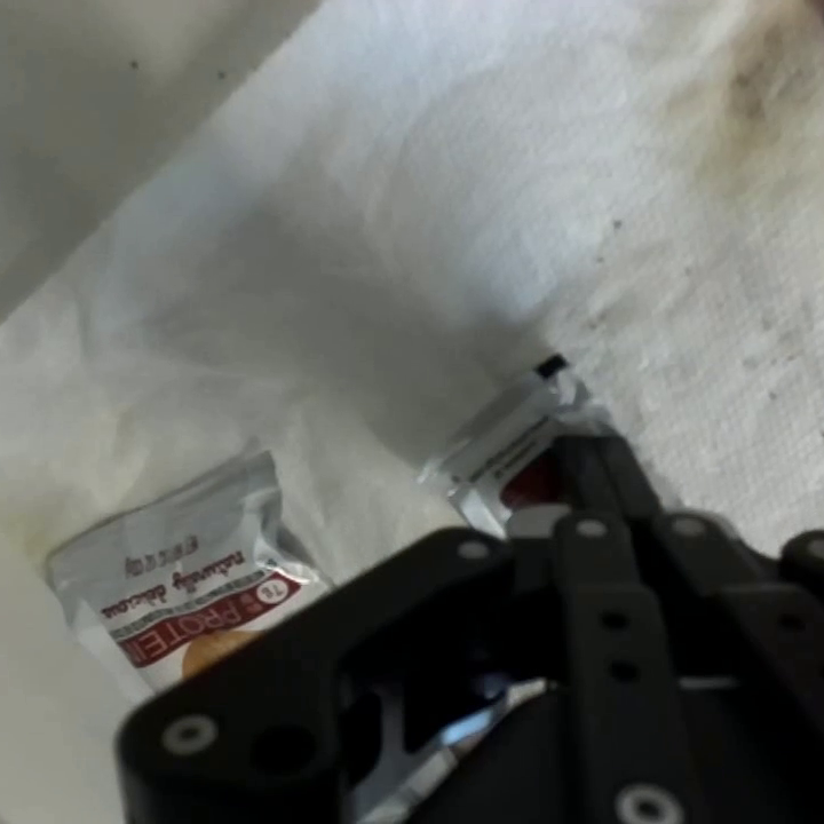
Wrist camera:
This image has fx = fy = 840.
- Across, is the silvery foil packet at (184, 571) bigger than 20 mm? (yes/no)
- Yes
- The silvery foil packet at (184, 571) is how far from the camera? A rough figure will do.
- Approx. 19 cm
